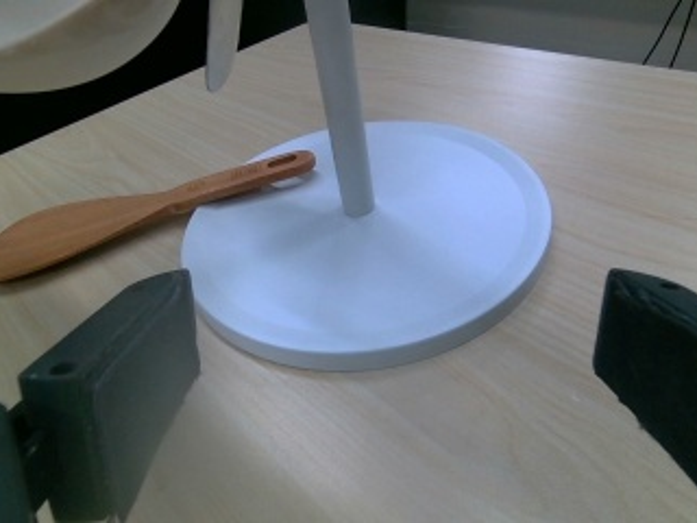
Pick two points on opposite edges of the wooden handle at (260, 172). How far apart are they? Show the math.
Actual size ~ 9.3 cm
Edge pixels: (171, 202), (312, 156)
Size in the image = sqrt((312 - 171)**2 + (202 - 156)**2) = 148 px
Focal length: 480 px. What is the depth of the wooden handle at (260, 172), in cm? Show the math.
Depth = focal length * actual size / size in the image = 480 * 9.3 / 148 = 30.2 cm
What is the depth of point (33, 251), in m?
0.294
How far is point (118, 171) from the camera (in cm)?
38.2
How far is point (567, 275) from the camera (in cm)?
22.7
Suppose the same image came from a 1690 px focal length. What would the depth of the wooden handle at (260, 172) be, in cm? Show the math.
Depth = focal length * actual size / size in the image = 1690 * 9.3 / 148 = 106.2 cm
